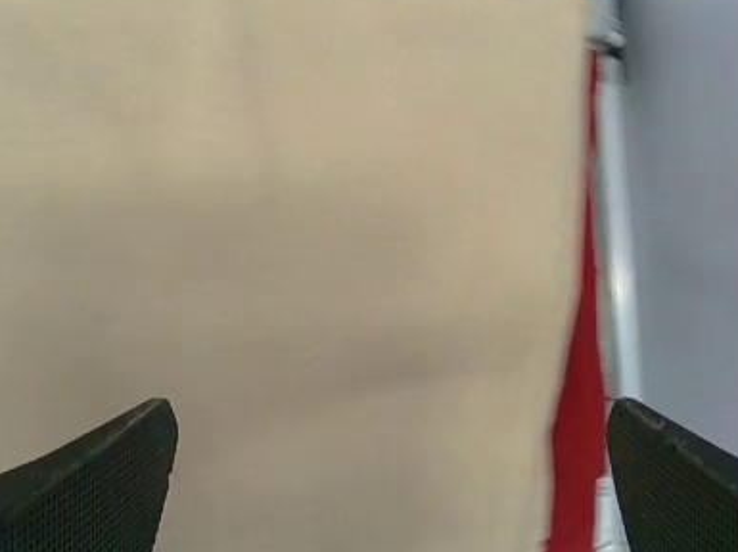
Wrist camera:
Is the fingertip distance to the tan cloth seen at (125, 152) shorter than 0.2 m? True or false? true
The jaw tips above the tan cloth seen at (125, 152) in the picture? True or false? false
